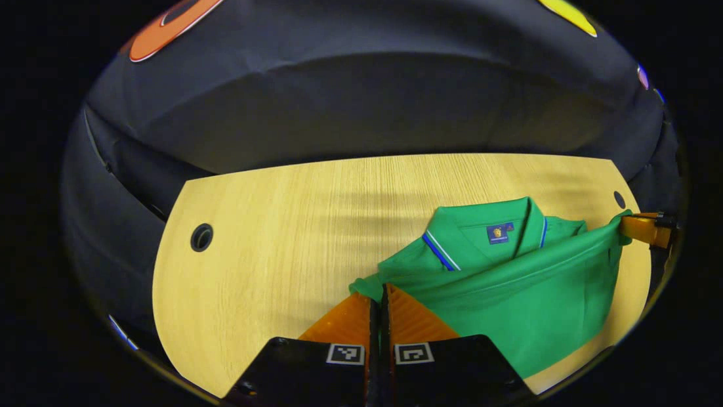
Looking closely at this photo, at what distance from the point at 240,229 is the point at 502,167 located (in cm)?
41.2

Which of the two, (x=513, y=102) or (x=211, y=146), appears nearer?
(x=513, y=102)

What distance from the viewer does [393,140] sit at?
0.946 feet

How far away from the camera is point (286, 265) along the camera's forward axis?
0.230 m

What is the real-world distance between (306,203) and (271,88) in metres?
0.180

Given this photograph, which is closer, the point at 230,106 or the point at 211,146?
the point at 230,106

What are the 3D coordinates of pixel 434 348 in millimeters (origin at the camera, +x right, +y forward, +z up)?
(25, 57, -62)

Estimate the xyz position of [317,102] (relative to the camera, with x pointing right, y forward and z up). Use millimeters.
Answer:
(-59, 233, 143)

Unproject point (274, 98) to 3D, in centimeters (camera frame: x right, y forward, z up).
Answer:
(-11.6, 22.3, 15.1)

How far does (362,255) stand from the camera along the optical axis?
0.746 ft

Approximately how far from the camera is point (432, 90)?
21.2cm

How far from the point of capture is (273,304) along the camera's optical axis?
204 mm

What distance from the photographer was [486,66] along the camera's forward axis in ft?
0.550

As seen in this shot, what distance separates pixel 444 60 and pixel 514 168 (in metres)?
0.219

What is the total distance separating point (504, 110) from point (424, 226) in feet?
0.732

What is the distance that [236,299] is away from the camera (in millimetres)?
209

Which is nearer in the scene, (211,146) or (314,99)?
(314,99)

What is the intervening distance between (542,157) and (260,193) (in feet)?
1.634

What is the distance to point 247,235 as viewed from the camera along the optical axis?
0.259 metres

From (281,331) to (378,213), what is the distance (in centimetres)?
20.2

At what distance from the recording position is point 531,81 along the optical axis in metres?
0.164
